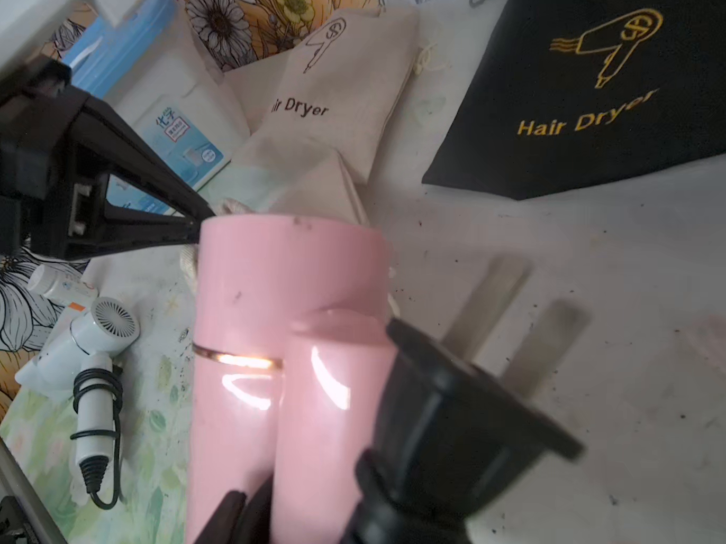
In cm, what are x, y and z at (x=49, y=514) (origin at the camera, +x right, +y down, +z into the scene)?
(-37.7, 27.1, 36.9)

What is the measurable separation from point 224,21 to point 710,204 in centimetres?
68.8

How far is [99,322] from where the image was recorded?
1.293 feet

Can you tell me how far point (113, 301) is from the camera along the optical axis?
43.4 centimetres

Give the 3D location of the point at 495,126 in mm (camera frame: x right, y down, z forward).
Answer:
(112, -116, 333)

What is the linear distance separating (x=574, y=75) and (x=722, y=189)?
138 mm

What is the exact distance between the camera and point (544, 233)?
0.279 meters

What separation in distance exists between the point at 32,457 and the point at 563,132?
0.696 m

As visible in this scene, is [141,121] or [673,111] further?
[141,121]

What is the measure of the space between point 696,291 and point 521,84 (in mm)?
208

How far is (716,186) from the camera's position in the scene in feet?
0.814

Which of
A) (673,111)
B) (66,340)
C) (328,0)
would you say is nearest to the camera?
(673,111)

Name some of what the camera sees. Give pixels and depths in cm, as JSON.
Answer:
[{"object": "white hair dryer", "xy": [82, 343], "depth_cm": 38.8}, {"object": "black plug", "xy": [448, 411], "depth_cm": 5.4}]

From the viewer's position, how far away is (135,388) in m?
0.393

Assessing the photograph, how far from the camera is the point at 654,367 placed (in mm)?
216

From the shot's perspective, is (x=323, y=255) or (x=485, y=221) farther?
(x=485, y=221)

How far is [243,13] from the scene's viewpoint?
23.65 inches

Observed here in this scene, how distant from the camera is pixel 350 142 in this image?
0.350 metres
